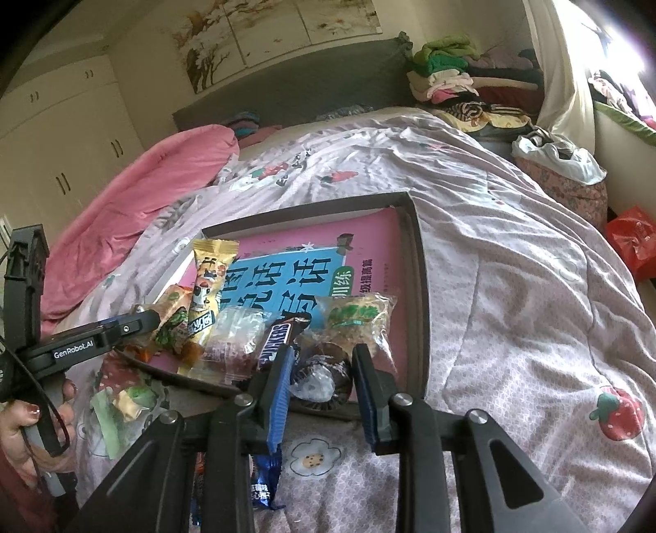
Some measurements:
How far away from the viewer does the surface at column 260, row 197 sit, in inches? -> 17.7 in.
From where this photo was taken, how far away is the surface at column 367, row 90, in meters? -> 1.450 m.
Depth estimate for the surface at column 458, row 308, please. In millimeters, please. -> 171 mm.
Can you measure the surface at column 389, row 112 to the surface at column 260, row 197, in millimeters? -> 1286 mm.
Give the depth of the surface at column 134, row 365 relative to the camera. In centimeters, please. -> 19.6 cm.
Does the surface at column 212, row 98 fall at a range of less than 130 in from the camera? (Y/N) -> Y.
